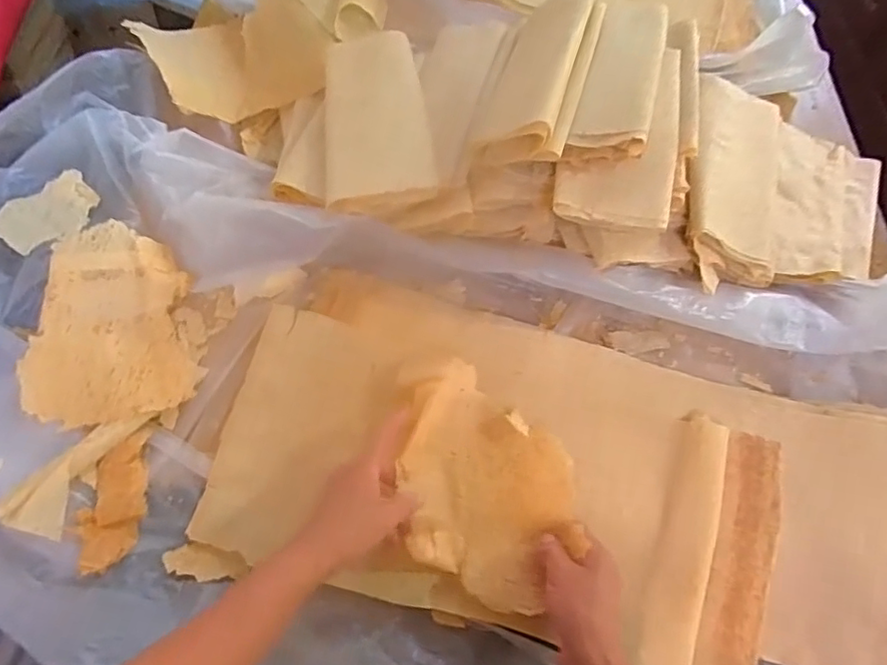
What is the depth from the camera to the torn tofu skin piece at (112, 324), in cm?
60.8
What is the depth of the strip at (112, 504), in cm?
53.6
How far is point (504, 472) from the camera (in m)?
0.542
